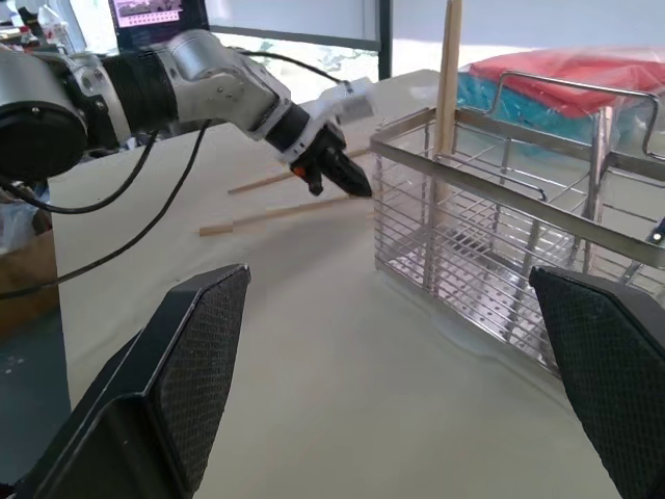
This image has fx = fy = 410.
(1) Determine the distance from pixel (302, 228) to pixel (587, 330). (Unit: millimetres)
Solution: ~392 mm
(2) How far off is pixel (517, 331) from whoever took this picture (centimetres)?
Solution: 30.5 cm from the camera.
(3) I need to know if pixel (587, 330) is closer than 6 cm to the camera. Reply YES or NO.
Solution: NO
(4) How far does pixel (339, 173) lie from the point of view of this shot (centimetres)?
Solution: Its depth is about 43.1 cm.
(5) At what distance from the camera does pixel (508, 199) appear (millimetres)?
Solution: Roughly 232 mm.
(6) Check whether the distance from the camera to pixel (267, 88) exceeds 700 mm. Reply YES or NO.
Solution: NO
